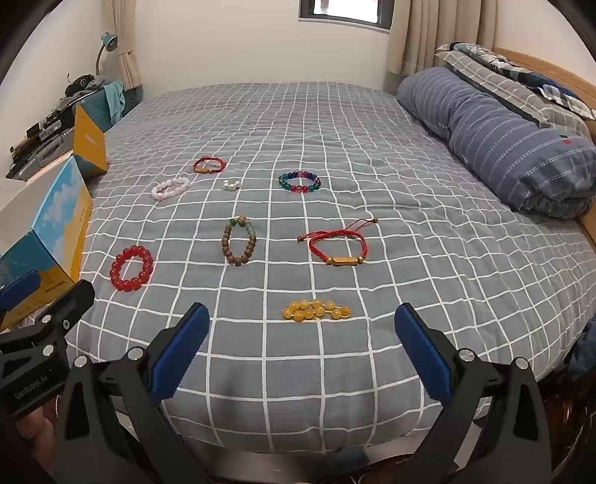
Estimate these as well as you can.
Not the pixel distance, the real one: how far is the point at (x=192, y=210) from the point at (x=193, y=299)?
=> 15.5 cm
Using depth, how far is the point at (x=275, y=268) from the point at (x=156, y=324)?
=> 14.6 cm
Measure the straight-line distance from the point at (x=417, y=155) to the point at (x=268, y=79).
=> 94.0 cm
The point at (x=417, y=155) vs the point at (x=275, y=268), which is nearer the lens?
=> the point at (x=275, y=268)
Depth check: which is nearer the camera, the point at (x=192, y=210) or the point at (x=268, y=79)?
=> the point at (x=192, y=210)
